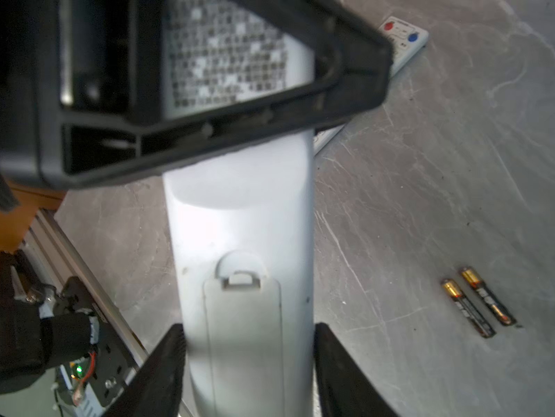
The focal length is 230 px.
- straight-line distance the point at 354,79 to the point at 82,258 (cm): 50.7
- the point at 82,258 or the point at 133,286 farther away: point at 82,258
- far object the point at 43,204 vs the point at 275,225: point at 43,204
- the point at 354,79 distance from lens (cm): 6.1
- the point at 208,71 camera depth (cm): 5.8
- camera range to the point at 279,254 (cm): 7.2
